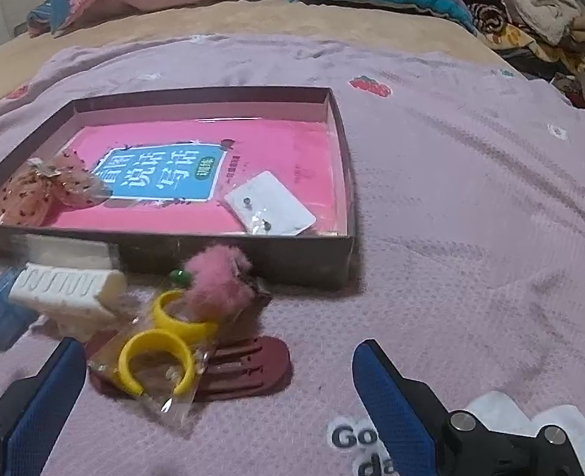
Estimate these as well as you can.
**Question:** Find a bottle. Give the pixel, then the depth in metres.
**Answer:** Not found

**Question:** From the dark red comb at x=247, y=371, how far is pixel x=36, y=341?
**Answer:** 0.134 m

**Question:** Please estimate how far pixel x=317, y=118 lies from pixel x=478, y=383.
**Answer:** 0.297 m

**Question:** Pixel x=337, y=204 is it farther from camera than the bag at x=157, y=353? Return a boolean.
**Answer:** True

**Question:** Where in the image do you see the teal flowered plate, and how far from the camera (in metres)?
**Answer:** Not in view

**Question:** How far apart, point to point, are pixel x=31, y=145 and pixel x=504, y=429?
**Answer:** 0.456 m

